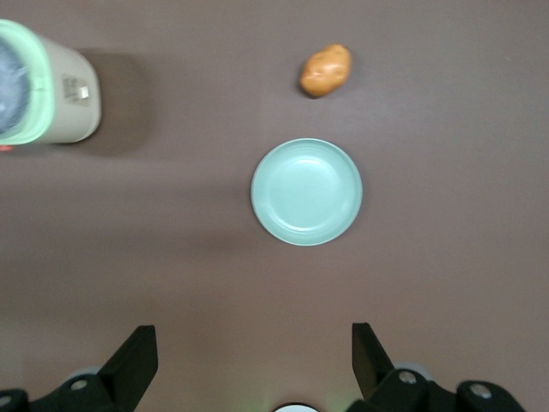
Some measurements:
Query: So how far away from us is pixel column 119, row 91 in this picture? No need to be exact.
Result: Approx. 595 millimetres
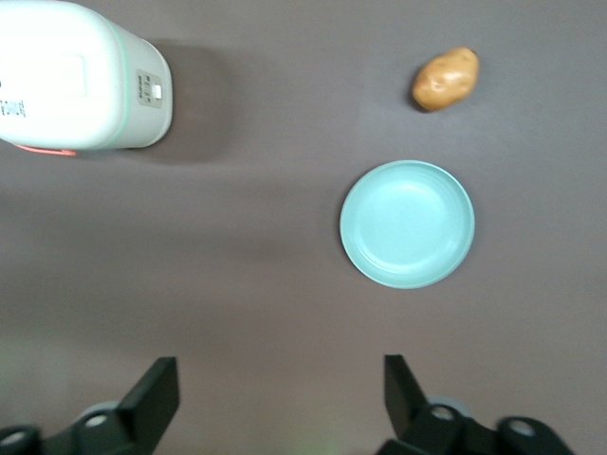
Query: So how far away from us is pixel column 517, row 394 in this picture? No need to be exact.
Result: Approx. 609 millimetres
